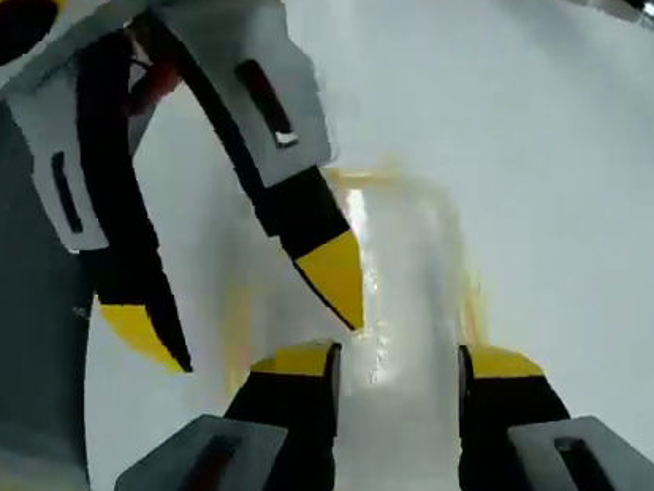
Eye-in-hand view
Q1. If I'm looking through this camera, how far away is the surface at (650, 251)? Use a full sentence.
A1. The surface at (650, 251) has a depth from the camera of 19.8 centimetres.

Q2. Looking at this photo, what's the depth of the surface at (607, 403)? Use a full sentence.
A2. Along the camera's viewing axis, the surface at (607, 403) is 15.8 centimetres out.

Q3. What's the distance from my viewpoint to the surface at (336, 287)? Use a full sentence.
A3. The surface at (336, 287) is at a depth of 11.2 centimetres.

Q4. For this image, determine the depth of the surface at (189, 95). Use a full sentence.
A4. Along the camera's viewing axis, the surface at (189, 95) is 32.7 centimetres out.

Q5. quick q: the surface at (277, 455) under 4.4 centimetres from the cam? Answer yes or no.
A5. No

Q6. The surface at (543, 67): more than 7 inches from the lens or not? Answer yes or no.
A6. Yes

